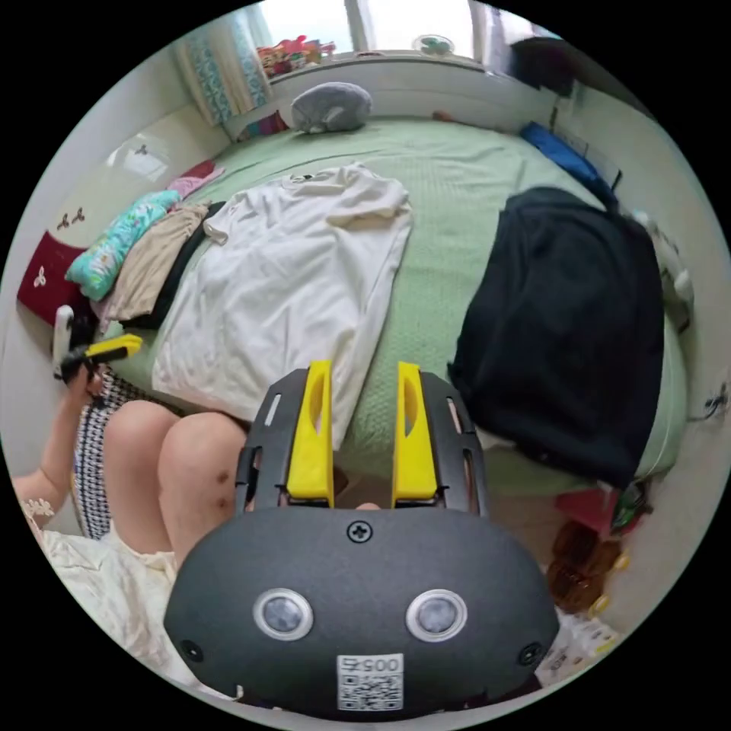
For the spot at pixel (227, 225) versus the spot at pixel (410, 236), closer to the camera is the spot at pixel (410, 236).
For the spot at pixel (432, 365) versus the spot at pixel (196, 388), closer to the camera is the spot at pixel (432, 365).
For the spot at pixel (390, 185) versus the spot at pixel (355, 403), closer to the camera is the spot at pixel (355, 403).
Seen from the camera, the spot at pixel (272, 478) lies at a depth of 60 millimeters.
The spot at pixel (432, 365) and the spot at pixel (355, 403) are 88 millimeters apart.
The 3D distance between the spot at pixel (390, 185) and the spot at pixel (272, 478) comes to 445 millimeters.
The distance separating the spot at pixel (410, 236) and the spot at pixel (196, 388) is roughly 396 millimeters.
